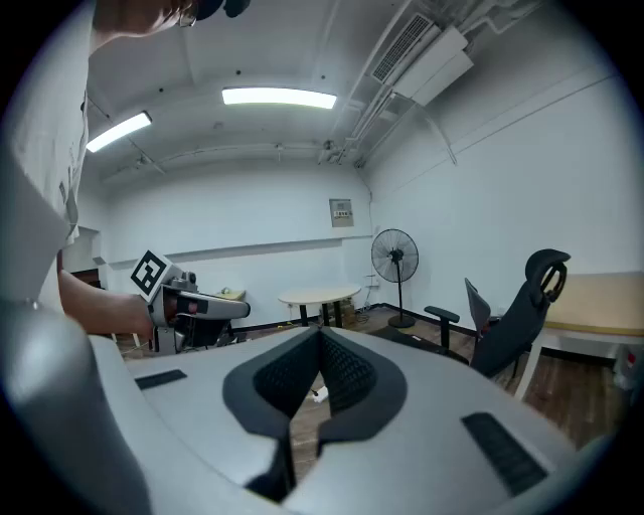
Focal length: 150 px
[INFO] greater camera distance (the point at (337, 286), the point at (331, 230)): the point at (331, 230)
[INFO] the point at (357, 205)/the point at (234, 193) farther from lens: the point at (357, 205)
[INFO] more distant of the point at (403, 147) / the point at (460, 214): the point at (403, 147)
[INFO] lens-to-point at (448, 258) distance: 1.60 meters
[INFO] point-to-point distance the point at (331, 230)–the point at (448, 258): 1.89 meters
